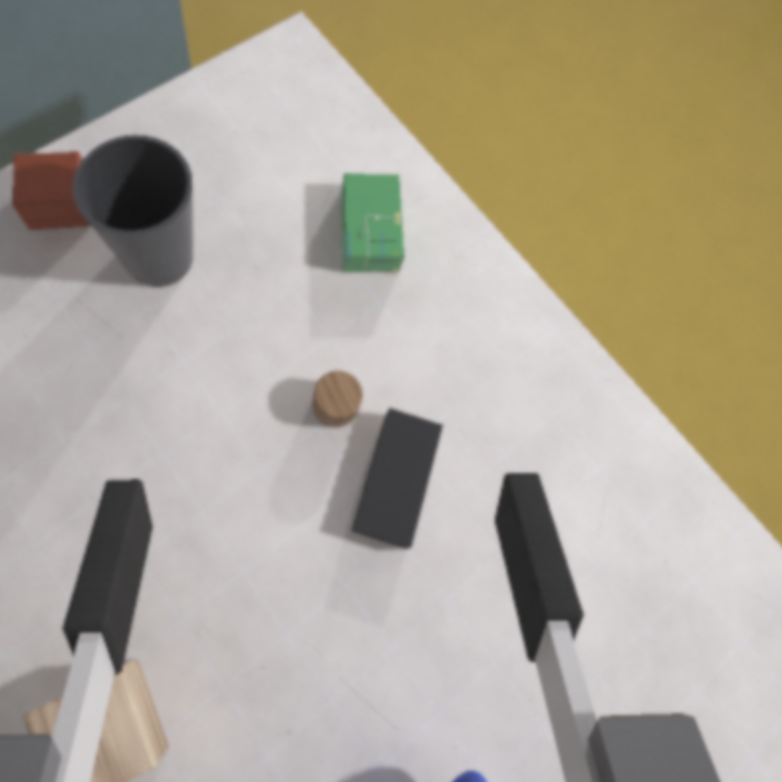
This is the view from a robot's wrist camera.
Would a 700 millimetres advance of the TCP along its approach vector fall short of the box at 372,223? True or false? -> False
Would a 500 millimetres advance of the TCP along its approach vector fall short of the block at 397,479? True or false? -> False
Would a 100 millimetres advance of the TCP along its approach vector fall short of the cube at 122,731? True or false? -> False
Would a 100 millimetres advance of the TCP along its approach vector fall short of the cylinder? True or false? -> True
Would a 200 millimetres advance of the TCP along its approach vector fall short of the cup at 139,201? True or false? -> True
